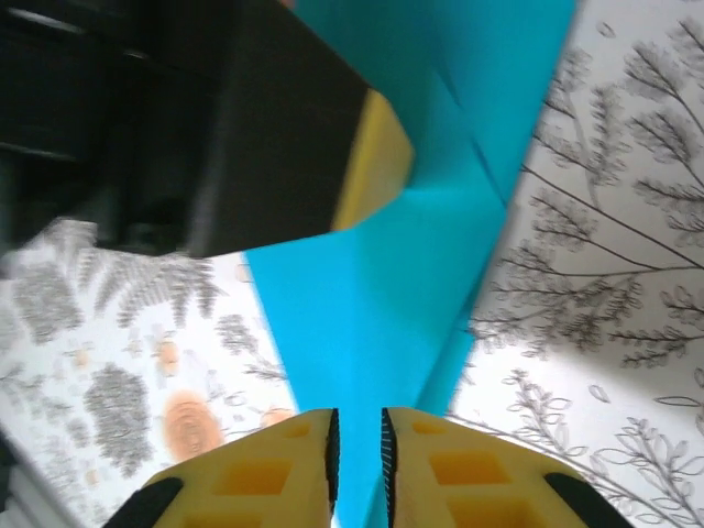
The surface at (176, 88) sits 9 cm from the camera.
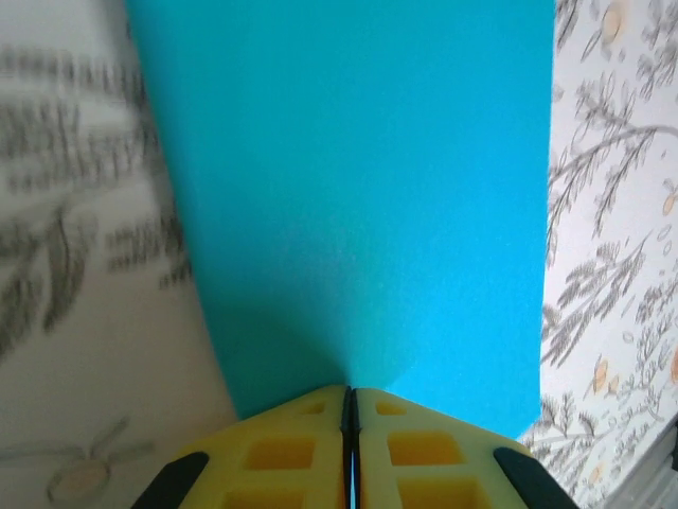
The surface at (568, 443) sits 17 cm from the camera.
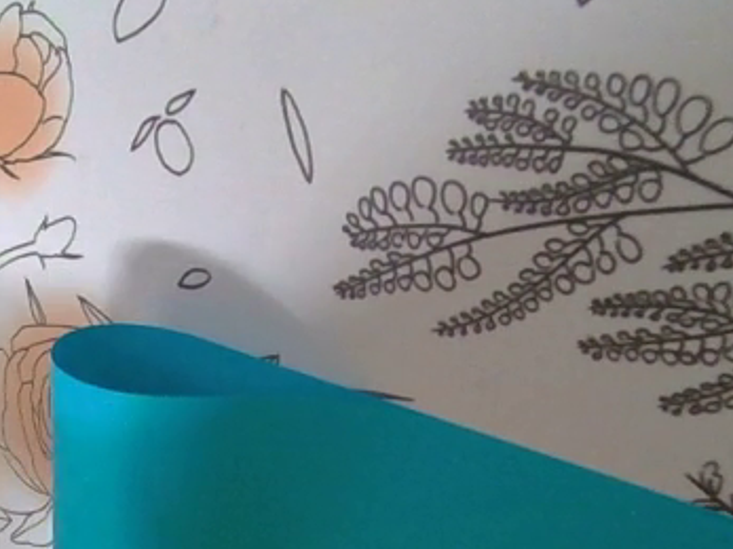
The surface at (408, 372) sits 8 cm from the camera.
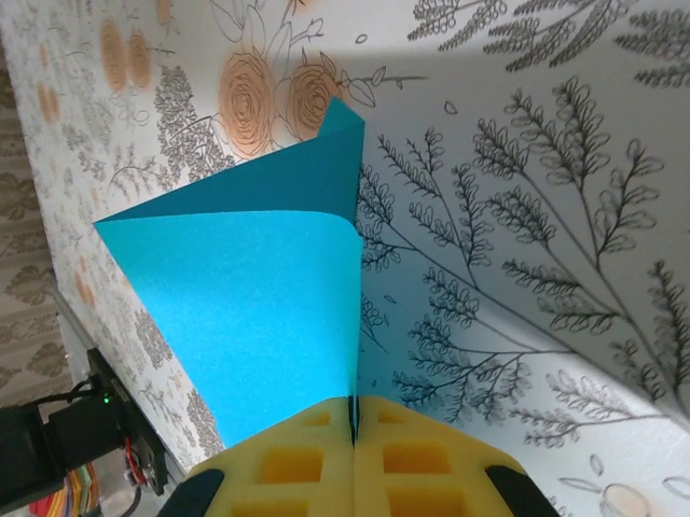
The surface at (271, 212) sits 9 cm from the camera.
